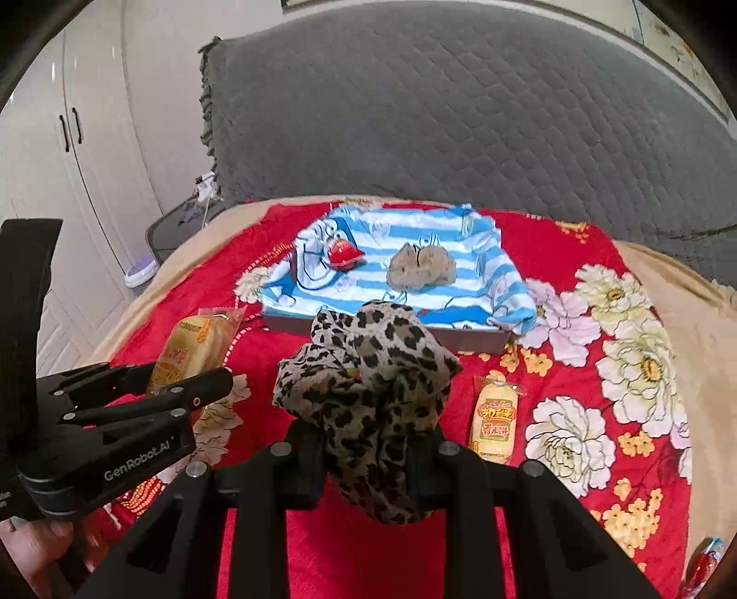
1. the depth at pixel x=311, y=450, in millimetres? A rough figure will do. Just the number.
85
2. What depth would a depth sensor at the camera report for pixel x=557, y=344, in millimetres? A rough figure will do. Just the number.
278
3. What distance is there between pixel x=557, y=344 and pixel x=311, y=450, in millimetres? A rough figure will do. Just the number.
311
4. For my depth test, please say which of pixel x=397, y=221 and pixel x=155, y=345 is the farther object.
pixel x=397, y=221
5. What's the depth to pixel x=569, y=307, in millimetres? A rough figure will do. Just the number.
323
